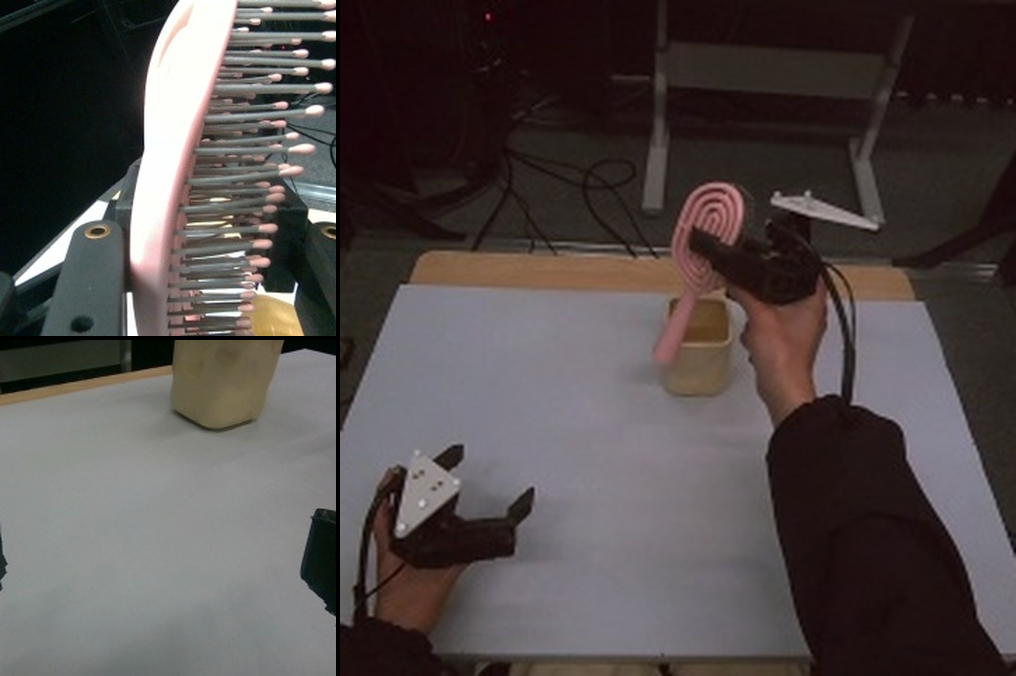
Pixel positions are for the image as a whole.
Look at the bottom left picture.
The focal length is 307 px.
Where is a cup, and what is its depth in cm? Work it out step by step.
Pixel: (224, 381)
Edges: (172, 384), (269, 384)
Size in the image = 269 - 172 = 97 px
Physical size ≈ 9.7 cm
Depth = focal length × physical size / size in the image = 307 × 9.7 / 97 = 30.7 cm
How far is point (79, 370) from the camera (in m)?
1.737
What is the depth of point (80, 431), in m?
0.318
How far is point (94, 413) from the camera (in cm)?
35.3
